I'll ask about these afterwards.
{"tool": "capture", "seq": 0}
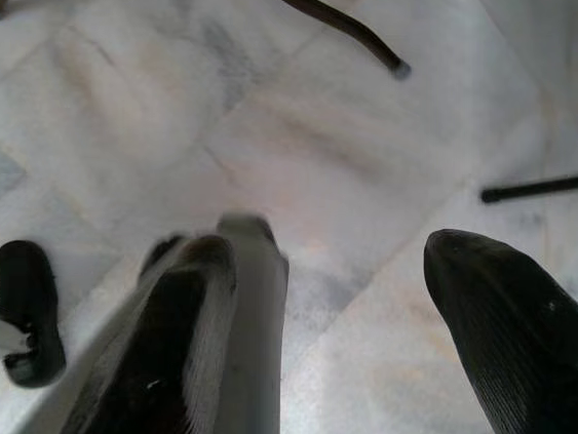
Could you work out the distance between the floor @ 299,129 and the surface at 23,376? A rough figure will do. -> 512 mm
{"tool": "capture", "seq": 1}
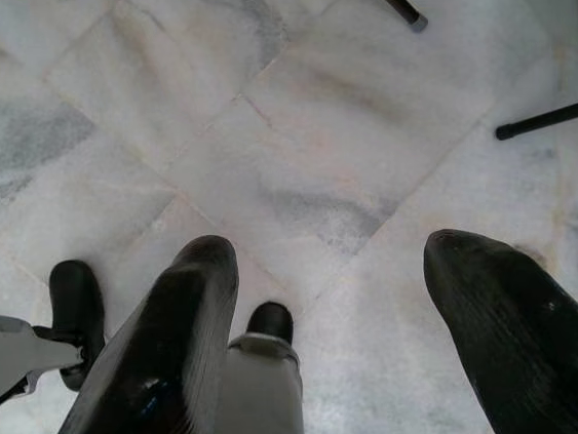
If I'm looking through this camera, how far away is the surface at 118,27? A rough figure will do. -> 719 mm
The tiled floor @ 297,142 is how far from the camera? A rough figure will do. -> 688 mm
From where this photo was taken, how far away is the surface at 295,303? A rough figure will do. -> 651 mm
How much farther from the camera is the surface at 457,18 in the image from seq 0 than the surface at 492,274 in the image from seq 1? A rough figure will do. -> 618 mm
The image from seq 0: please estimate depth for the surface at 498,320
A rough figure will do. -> 68 mm
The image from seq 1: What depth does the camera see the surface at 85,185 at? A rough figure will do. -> 674 mm
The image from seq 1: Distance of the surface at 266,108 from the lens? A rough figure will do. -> 696 mm
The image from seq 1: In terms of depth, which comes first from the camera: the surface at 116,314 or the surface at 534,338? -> the surface at 534,338
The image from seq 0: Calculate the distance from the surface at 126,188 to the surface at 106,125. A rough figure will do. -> 101 mm
